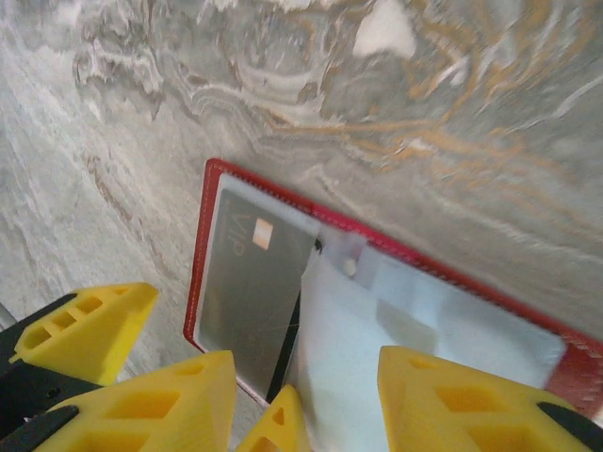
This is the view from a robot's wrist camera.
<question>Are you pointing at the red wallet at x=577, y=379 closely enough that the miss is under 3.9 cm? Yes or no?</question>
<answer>no</answer>
